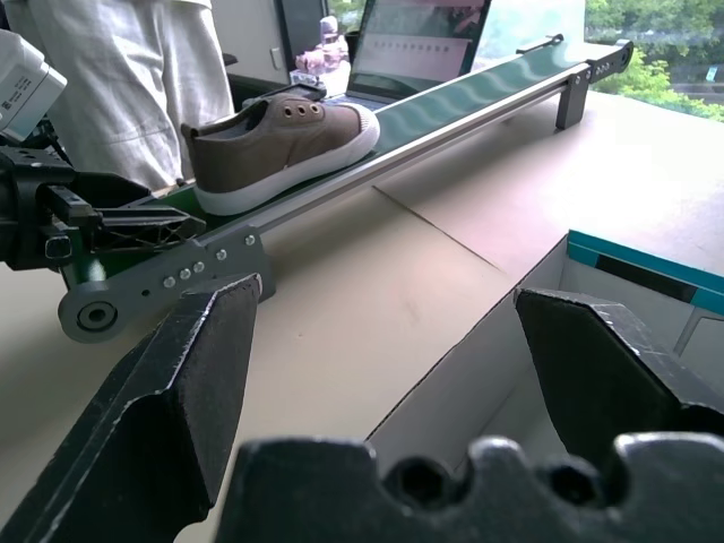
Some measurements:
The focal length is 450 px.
- how far the shoe at (x=284, y=140) from the point at (x=258, y=165)
Use millimeters. Return JSON.
- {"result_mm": 25}
- What's the depth of the shoe at (x=284, y=140) in this frame? Use millimeters. Return JSON.
- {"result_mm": 299}
- Of the point at (x=52, y=33) and the point at (x=342, y=291), which one is farther from the camera? Return JSON.
- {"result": "point at (x=52, y=33)"}
